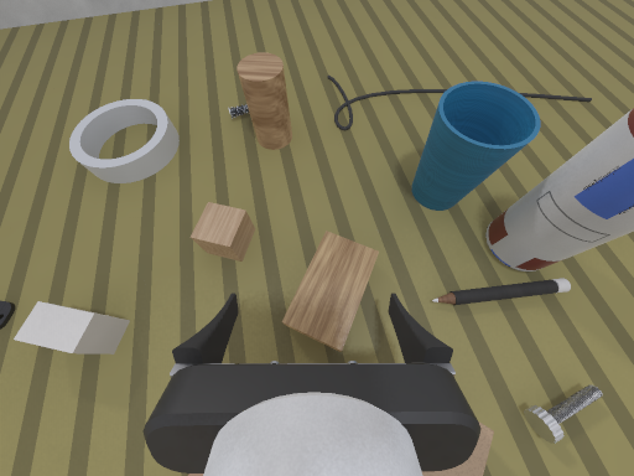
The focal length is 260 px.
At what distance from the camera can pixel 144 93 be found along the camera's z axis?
32.2 cm

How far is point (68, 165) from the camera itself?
27.4cm

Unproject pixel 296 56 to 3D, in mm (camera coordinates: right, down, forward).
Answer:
(-28, -249, 350)

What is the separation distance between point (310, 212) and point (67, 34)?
483 mm

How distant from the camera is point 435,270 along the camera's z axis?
0.714ft

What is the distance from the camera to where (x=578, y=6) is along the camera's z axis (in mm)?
392

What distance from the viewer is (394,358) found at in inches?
7.46

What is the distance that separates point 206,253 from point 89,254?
10.5cm

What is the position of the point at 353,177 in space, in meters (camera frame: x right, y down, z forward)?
(0.037, -0.061, 0.261)

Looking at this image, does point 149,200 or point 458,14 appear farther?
point 458,14

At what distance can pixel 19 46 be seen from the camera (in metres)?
0.371

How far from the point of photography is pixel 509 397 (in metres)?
0.178

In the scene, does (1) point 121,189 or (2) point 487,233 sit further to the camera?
(1) point 121,189

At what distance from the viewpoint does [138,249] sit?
0.756 feet

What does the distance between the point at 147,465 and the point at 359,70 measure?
1.436ft

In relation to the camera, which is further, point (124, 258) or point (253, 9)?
point (253, 9)

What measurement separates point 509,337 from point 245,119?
0.332 m
